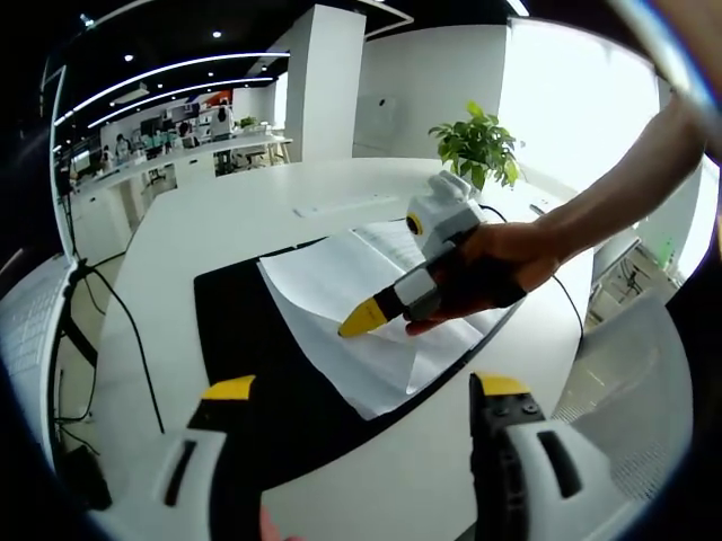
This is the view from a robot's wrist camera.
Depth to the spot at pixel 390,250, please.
Along the camera's viewing axis, the spot at pixel 390,250 is 396mm out.
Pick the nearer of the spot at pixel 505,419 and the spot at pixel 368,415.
Between the spot at pixel 505,419 and the spot at pixel 368,415, the one that comes first in depth is the spot at pixel 505,419.
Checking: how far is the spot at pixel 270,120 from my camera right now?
Relative to the camera, the spot at pixel 270,120 sits at a depth of 5560mm.
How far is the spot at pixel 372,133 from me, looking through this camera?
The spot at pixel 372,133 has a depth from the camera of 3136mm.
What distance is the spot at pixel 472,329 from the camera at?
From the viewpoint of this photo, the spot at pixel 472,329 is 273mm away.
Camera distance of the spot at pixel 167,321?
The picture puts the spot at pixel 167,321 at a depth of 237mm.
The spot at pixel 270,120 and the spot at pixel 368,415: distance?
The straight-line distance between the spot at pixel 270,120 and the spot at pixel 368,415 is 7553mm.
